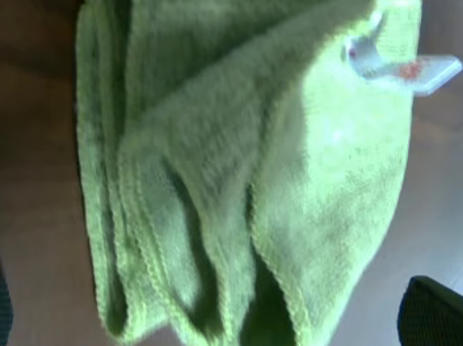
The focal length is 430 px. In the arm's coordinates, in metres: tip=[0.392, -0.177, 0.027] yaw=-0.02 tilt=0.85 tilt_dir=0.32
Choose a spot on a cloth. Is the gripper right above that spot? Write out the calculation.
Cloth: at (243, 140)
Going straight down, the gripper lands at: (138, 266)
Gap right in the image ≈ 0.017 m
Gap up in the image ≈ 0.032 m
Image right, in the arm's axes = (cos(yaw), sin(yaw)) = (cos(-0.02), sin(-0.02)) = (1.000, -0.020)
Image up, in the arm's axes = (-sin(yaw), cos(yaw)) = (0.020, 1.000)
Move = gap right · image right + gap up · image up = 0.017 · (1.000, -0.020) + 0.032 · (0.020, 1.000) = (0.018, 0.032) m
Target = tip + move = (0.392, -0.177) + (0.018, 0.032) = (0.410, -0.145) m
Length of the move = √(0.018² + 0.032²) = 0.037 m
Lined up (within 0.02 m)? 0.037 ≥ 0.02, so no
